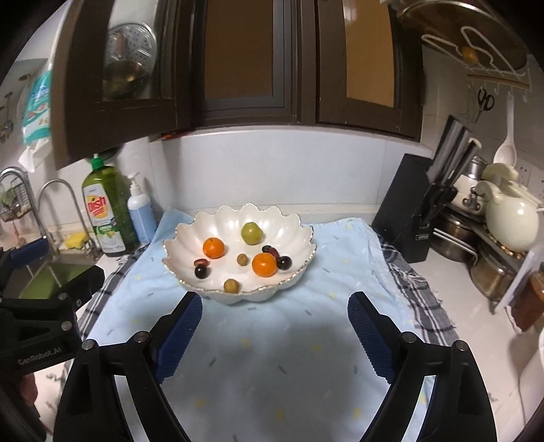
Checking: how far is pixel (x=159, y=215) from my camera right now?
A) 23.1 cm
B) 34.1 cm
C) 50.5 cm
C
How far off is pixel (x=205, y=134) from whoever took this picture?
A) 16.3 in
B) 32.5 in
A
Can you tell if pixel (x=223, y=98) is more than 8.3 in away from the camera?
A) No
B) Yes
B
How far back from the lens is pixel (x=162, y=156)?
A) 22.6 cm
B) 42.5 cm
B
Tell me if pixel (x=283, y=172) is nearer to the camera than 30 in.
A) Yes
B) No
A
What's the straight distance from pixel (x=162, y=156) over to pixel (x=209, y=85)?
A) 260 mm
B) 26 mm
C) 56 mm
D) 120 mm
A
